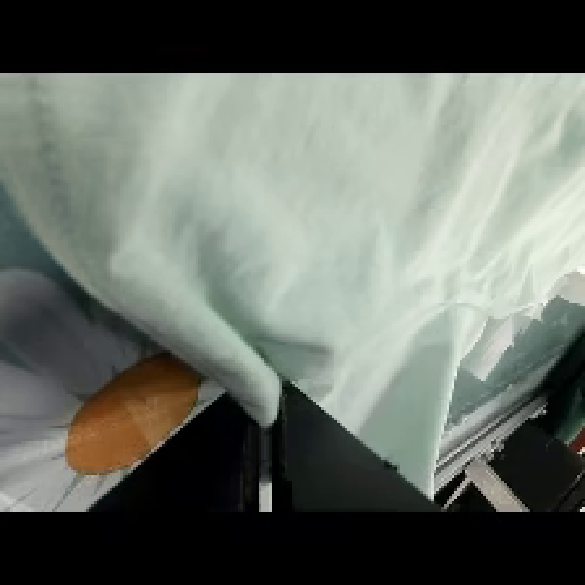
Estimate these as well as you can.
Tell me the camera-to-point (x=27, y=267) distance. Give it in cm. Approx. 10.4 cm
